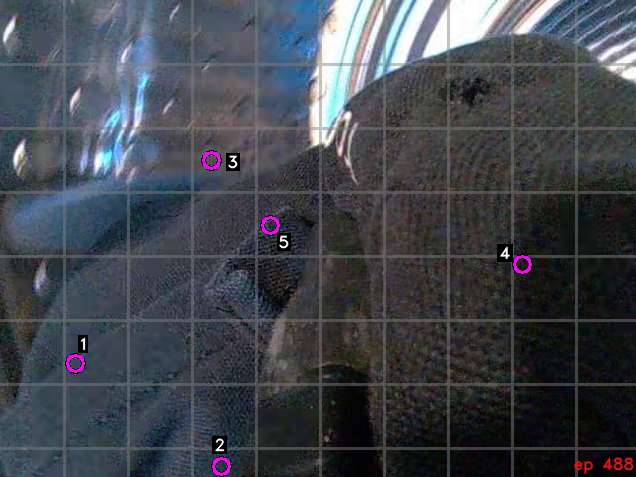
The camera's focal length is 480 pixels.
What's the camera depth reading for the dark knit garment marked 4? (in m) 0.051 m
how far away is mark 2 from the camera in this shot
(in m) 0.083 m
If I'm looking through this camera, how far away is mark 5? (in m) 0.094 m
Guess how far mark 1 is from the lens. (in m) 0.103 m
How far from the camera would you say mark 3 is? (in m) 0.393 m
